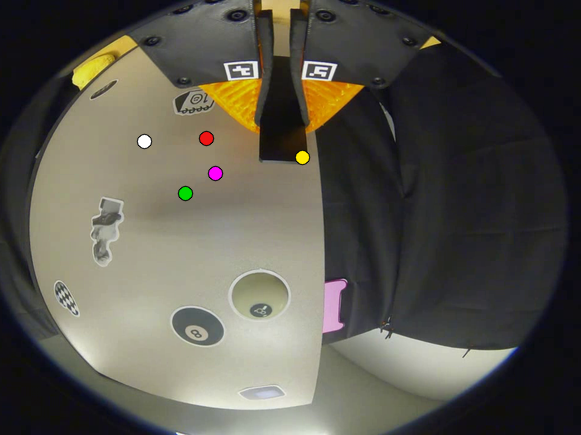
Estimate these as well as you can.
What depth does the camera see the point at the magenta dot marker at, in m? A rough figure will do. 0.13 meters
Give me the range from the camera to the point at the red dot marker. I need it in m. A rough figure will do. 0.13 meters
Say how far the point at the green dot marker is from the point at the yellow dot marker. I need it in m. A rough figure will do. 0.09 meters
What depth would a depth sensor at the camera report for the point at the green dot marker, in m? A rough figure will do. 0.13 meters
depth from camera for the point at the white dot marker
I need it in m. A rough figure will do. 0.12 meters
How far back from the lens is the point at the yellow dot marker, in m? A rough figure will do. 0.11 meters
